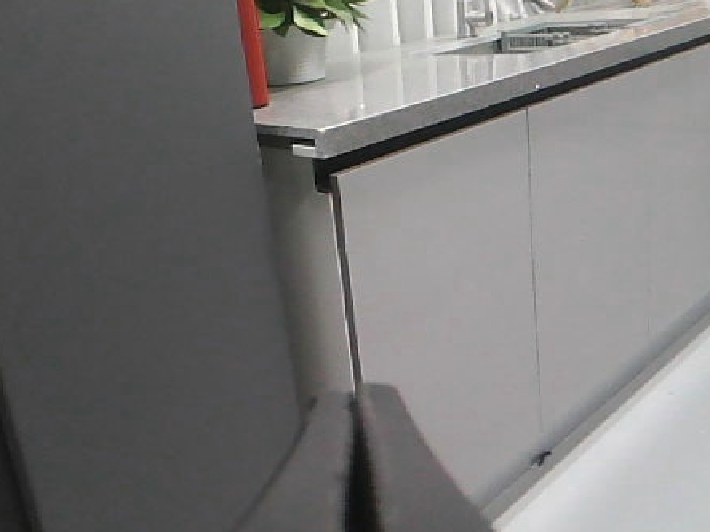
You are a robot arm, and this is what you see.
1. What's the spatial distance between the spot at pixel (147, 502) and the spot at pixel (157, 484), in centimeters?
Approx. 1.9 cm.
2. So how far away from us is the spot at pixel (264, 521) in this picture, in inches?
Approx. 3.1 in.
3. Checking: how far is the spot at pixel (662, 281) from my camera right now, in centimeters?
Approx. 196.1 cm.
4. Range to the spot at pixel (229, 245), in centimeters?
Approx. 89.3 cm.
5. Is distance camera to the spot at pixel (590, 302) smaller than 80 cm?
No.
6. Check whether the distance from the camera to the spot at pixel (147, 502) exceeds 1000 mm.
No.
